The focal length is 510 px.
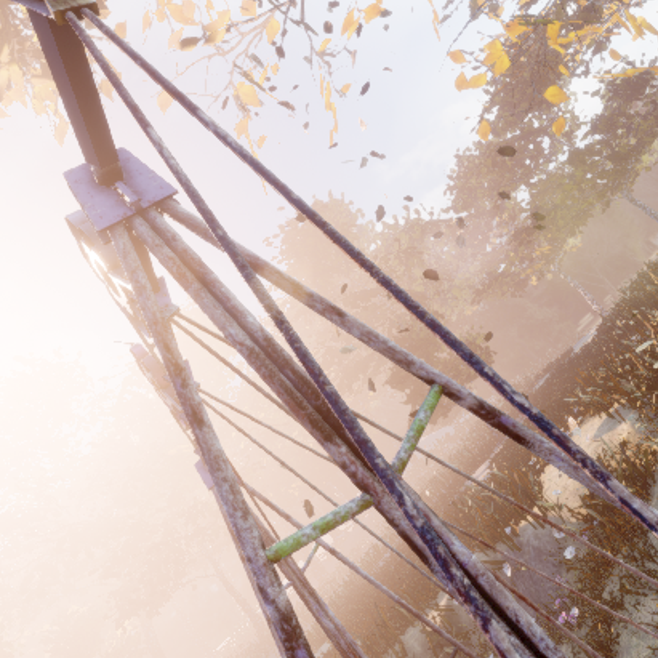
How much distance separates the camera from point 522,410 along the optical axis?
3.46ft

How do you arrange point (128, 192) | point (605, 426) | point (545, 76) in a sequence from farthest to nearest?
point (545, 76) → point (605, 426) → point (128, 192)

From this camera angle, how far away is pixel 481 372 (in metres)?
1.09

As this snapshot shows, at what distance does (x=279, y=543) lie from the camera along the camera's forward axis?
6.43 feet

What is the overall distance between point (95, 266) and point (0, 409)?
2545 inches

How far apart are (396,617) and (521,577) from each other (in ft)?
18.1

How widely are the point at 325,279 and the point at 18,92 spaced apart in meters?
35.3

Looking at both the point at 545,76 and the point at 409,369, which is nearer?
the point at 409,369

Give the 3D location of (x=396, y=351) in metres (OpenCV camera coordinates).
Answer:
(0.31, 0.09, 2.33)

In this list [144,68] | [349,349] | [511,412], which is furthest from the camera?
[511,412]

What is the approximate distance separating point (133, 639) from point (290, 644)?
221ft

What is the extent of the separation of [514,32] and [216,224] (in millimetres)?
15983

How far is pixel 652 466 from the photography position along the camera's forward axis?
11413mm

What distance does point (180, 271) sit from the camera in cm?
240

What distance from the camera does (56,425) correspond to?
60.8 m

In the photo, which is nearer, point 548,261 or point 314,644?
point 314,644

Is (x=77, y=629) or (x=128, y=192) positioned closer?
(x=128, y=192)

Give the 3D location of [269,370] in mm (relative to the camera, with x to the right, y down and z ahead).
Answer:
(-247, 160, 2228)

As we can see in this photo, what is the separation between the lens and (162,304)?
348cm

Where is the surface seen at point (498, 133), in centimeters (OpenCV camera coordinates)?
(1310, -1521, 3734)

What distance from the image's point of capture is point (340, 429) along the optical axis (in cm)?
216

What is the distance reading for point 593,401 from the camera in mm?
15618

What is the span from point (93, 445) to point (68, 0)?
6116 centimetres
